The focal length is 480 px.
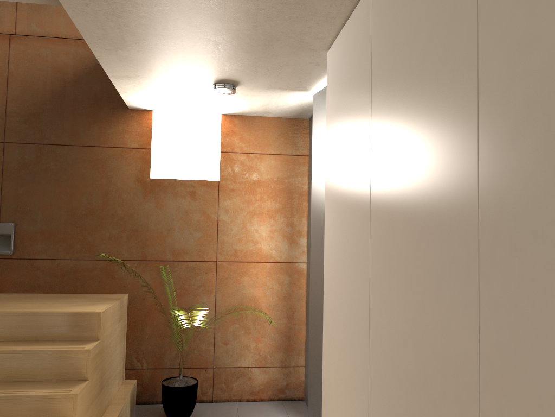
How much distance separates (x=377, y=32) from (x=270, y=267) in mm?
2705

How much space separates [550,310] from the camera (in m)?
0.91

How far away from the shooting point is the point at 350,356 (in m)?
2.16

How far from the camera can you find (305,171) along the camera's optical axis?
14.4ft

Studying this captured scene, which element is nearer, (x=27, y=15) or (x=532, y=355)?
(x=532, y=355)

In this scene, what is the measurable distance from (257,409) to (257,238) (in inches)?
56.4

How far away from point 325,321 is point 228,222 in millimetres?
1821

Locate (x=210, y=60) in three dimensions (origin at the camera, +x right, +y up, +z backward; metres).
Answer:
(-0.42, 0.92, -3.00)

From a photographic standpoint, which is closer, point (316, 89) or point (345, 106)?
point (345, 106)

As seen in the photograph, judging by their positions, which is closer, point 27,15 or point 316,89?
point 316,89

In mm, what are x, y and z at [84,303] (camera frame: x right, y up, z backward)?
(-1409, -691, -3514)

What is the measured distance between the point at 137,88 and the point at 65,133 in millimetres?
961

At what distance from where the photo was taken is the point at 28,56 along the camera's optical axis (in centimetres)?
411

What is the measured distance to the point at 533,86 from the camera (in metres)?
0.97

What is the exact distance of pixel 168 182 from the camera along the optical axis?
13.8ft

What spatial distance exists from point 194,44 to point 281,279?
226cm

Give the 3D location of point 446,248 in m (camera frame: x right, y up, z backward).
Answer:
(0.46, -0.11, -1.31)

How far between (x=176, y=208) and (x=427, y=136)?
3077 mm

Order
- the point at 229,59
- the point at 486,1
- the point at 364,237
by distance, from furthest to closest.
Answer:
the point at 229,59 → the point at 364,237 → the point at 486,1

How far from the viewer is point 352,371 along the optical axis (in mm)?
2130

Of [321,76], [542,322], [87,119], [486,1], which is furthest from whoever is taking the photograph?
[87,119]

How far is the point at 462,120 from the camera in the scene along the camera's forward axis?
125 cm

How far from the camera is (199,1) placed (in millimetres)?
2253
